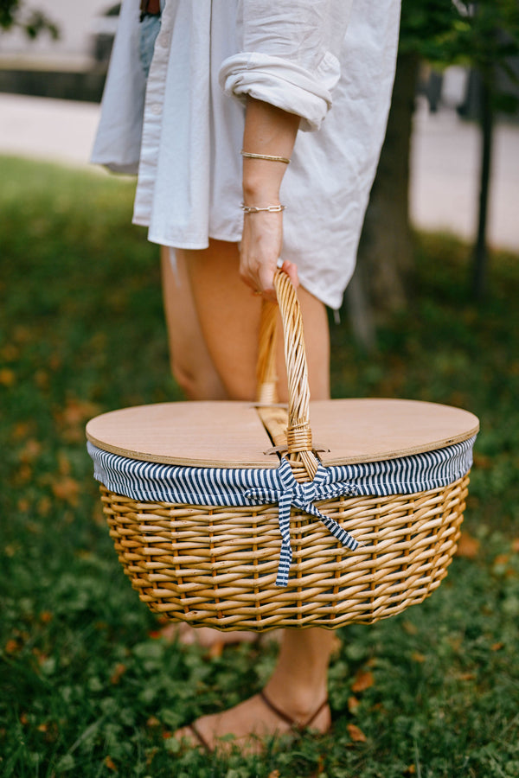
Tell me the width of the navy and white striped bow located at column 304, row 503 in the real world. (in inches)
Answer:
Around 4.7 in.
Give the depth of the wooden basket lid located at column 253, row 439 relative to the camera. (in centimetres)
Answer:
Around 135.3 cm.
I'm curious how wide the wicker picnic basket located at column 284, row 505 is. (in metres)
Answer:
Around 0.404 m.
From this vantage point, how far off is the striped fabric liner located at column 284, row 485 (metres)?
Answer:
Around 1.237 m.
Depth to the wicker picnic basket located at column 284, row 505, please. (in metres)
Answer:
Around 1.238 m.
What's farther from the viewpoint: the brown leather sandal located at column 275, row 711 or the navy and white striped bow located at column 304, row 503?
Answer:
The brown leather sandal.
